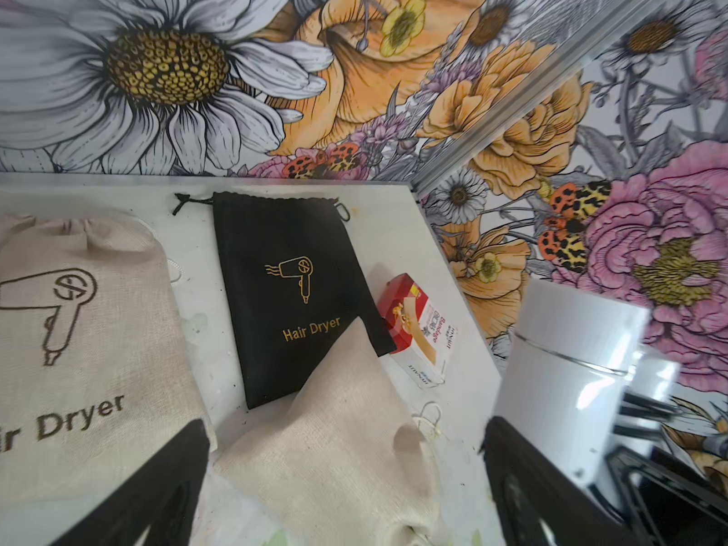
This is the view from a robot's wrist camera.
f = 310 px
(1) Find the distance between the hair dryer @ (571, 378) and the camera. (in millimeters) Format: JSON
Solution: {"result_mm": 192}
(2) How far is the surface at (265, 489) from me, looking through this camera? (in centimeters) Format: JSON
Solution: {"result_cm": 27}
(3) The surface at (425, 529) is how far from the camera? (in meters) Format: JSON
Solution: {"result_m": 0.30}
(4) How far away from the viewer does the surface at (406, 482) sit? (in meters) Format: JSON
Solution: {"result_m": 0.31}
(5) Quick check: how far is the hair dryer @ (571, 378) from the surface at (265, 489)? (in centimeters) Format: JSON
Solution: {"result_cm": 26}
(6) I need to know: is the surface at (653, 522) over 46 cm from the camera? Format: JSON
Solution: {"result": false}
